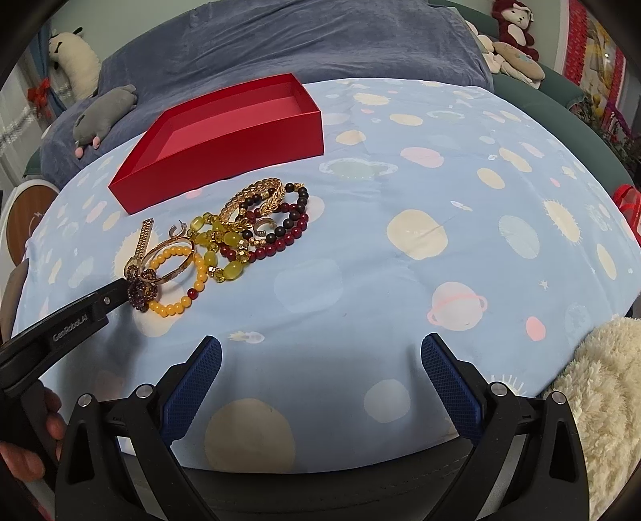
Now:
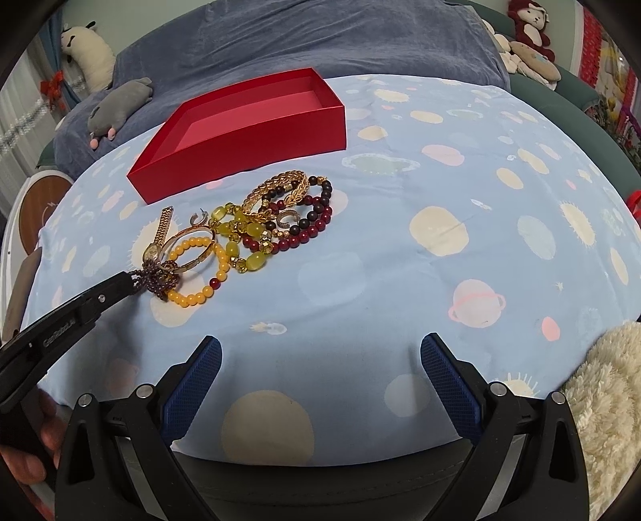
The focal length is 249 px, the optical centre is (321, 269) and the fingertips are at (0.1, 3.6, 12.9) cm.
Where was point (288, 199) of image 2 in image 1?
[263, 207]
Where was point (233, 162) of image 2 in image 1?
[213, 170]
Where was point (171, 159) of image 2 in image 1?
[152, 169]
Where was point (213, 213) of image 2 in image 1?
[192, 223]
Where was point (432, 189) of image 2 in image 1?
[410, 192]
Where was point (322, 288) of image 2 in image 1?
[299, 296]
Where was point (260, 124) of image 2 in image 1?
[239, 131]
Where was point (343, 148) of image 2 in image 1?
[320, 153]
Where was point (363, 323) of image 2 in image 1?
[340, 329]
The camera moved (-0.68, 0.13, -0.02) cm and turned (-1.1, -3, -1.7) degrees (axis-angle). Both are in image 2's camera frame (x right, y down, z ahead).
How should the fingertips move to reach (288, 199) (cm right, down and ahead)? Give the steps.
In image 1: (263, 207)
Lens distortion: small
Without the rotation = (263, 207) rotated by (1.1, 3, 1.7) degrees = (278, 201)
Disparity in x = 278 - 288 = -10 px
Pixels from centre = 278 - 321 = -43 px
Depth = (focal length × move right - pixels from centre × move ahead) / disparity = (249 × (-0.68) - (-43) × (-0.02)) / (-10) = (-169.32 - 0.86) / (-10) = -170.18 / (-10) = 17.0 cm
Right of the camera ≈ -2.4 cm
Down from the camera ≈ -5.0 cm
Offset = (right, down, depth) - fingertips = (-2.4, -5.0, 17.0) - (0.1, 3.6, 12.9) = (-2.5, -8.6, 4.1) cm
Between the fingers? no
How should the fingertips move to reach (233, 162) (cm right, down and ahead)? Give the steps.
In image 1: (213, 170)
Lens distortion: too large to triangulate
Estimated depth ≈ 22.2 cm
Right of the camera ≈ -8.8 cm
Down from the camera ≈ -10.8 cm
Offset = (right, down, depth) - fingertips = (-8.8, -10.8, 22.2) - (0.1, 3.6, 12.9) = (-8.9, -14.4, 9.3) cm
Between the fingers? no
